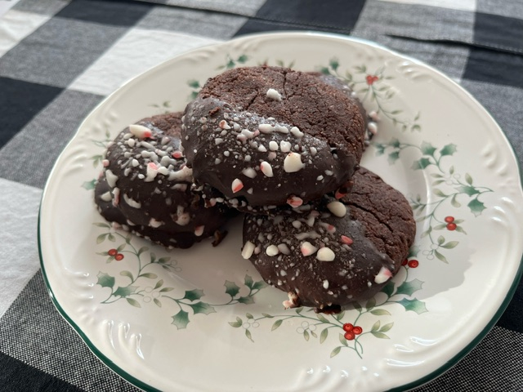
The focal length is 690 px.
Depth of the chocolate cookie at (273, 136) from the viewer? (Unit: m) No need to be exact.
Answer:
0.24 meters
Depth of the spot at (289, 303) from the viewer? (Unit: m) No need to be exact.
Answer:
0.25 meters
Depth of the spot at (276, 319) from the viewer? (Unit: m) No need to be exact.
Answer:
0.25 meters
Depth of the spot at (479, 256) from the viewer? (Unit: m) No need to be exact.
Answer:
0.25 meters
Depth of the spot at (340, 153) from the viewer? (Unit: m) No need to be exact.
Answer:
0.25 meters
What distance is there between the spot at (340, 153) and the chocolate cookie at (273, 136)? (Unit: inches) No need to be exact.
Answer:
1 inch
